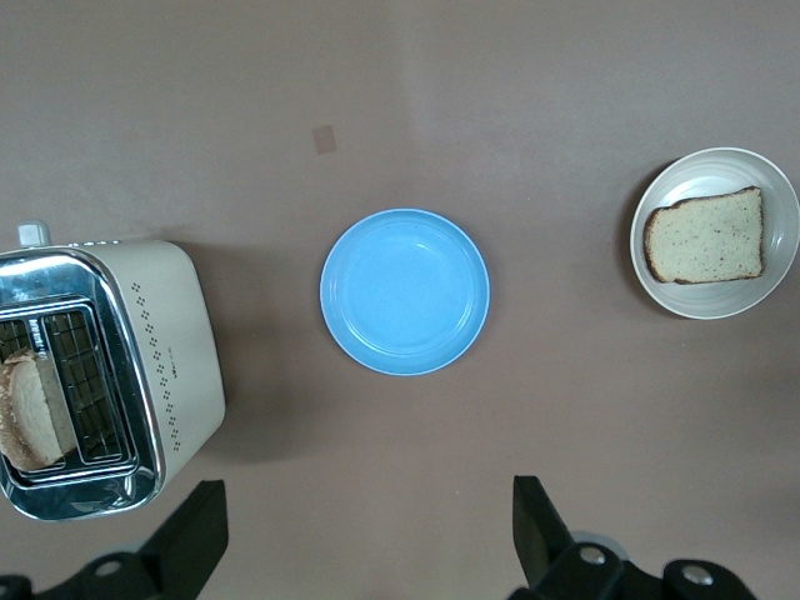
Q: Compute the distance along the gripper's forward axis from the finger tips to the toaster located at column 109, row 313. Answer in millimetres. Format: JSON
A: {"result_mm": 252}
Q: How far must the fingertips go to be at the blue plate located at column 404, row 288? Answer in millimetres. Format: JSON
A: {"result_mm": 429}
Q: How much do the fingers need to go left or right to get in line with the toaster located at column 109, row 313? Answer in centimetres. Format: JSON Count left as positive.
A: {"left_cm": 24.3}
